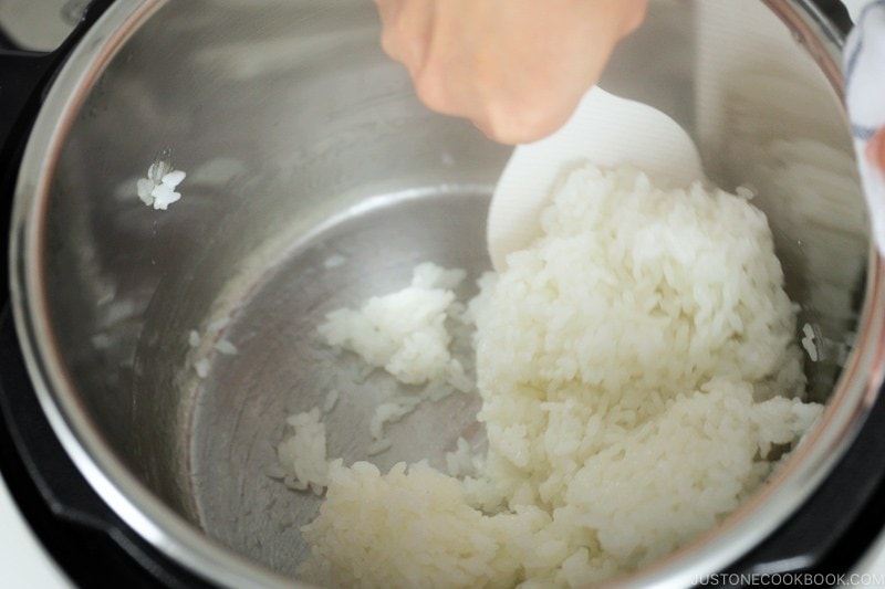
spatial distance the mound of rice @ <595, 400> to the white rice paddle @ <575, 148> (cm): 8.5
